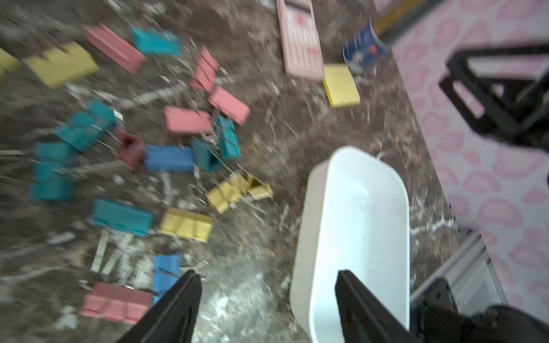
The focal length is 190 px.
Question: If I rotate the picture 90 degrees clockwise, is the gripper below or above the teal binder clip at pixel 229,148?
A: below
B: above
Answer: A

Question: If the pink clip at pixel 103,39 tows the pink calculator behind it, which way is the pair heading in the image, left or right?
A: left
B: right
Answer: A

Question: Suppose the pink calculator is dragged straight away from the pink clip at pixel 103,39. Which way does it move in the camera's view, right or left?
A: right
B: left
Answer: A

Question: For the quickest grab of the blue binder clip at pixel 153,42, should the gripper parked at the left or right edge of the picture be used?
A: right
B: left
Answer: B

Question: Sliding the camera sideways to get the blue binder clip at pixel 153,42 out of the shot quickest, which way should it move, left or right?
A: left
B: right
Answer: B

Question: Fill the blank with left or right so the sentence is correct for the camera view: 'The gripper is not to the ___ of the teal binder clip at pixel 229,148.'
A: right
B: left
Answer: B

